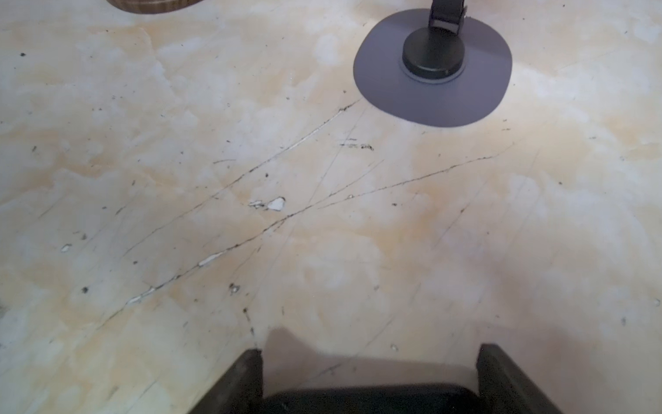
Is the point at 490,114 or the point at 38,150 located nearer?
the point at 490,114

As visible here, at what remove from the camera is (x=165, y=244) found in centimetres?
13.3

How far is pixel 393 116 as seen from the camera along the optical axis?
14.3cm

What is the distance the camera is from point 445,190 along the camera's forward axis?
122mm

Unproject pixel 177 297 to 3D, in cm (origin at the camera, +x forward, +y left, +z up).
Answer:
(12.3, 5.8, -3.3)

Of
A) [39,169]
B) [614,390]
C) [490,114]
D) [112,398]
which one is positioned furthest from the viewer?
[39,169]

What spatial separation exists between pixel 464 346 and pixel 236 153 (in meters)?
0.125

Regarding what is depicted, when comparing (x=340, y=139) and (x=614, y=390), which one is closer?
(x=614, y=390)

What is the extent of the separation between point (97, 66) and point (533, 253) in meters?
0.248

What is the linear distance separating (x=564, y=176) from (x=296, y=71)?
0.467 feet

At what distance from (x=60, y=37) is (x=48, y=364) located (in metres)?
0.188

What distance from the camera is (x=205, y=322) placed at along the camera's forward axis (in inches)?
4.60

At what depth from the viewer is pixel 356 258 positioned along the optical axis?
117mm

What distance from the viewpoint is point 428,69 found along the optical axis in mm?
144

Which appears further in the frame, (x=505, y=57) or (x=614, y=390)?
(x=505, y=57)

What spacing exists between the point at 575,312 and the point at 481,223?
0.043 m

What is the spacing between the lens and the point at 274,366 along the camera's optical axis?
106mm

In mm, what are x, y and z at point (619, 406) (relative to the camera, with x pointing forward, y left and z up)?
(82, -92, -59)

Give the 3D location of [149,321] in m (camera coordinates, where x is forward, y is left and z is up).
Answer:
(0.120, 0.067, -0.040)

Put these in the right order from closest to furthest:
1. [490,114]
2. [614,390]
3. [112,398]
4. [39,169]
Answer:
1. [614,390]
2. [112,398]
3. [490,114]
4. [39,169]

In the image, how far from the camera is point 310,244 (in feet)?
0.402

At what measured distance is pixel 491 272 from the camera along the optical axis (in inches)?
4.15

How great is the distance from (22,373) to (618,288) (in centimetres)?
21.6
